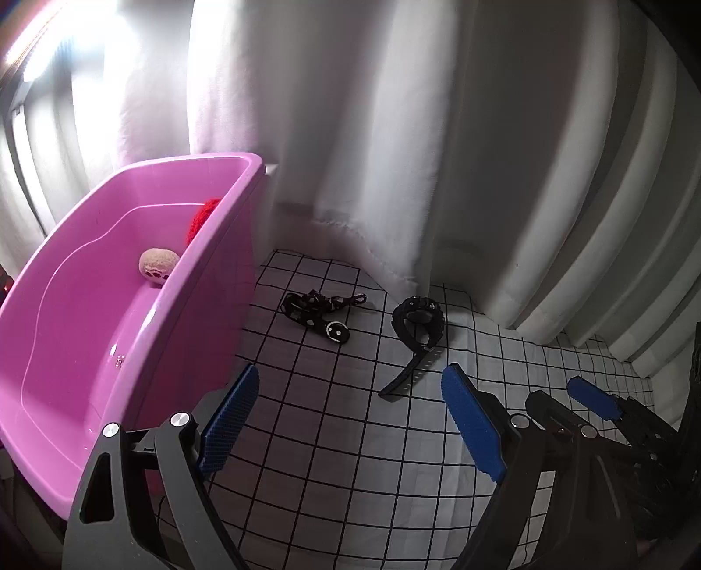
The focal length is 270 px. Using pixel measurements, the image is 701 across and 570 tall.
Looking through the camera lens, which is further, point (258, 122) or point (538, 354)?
point (538, 354)

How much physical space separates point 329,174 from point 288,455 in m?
0.341

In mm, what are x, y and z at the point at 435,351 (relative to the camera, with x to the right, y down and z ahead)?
(110, 77, 333)

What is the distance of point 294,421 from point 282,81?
37.4 centimetres

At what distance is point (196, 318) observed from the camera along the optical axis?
173 mm

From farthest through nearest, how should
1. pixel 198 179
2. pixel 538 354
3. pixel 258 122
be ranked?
pixel 538 354 > pixel 198 179 > pixel 258 122

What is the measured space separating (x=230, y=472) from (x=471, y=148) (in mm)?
442

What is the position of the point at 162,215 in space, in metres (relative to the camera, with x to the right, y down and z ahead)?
(-0.264, -0.109, 0.296)

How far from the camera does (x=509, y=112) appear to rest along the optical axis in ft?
0.682

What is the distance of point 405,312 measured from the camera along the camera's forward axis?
0.318 metres

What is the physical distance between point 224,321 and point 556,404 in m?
0.281

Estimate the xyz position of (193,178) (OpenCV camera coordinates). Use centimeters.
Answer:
(-19.4, -14.0, 26.6)

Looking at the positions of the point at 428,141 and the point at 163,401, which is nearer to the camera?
the point at 163,401

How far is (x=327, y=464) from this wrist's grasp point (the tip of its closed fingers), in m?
0.172

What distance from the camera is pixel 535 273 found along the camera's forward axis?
0.288 meters

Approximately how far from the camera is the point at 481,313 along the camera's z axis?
1.272 feet

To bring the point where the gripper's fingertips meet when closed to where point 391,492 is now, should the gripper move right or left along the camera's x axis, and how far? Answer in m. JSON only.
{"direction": "right", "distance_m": 0.040}

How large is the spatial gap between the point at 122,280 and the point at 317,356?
312 mm

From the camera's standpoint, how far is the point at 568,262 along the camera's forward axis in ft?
0.854

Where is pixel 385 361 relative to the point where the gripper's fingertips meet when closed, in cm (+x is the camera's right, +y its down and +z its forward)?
(4.2, 4.9, 18.8)

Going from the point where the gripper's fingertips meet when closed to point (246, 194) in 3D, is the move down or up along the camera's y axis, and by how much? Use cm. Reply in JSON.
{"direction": "up", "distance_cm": 11.9}

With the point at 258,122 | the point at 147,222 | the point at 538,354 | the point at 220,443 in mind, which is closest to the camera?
the point at 220,443

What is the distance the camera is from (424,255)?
296 millimetres

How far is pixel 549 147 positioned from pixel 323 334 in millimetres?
353

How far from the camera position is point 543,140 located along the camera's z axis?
0.203 meters

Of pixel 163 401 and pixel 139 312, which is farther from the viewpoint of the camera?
pixel 139 312

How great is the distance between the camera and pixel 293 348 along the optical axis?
317 mm
